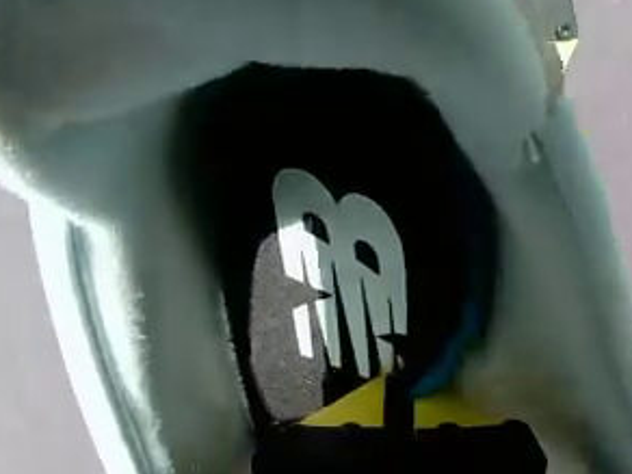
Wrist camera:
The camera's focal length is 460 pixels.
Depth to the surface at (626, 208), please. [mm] Approximately 123 mm.
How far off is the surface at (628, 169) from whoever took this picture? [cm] The depth is 12.1 cm.
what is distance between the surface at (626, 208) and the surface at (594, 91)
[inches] Close to 1.6 in.
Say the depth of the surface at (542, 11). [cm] 7.1 cm.
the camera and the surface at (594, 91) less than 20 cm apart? yes
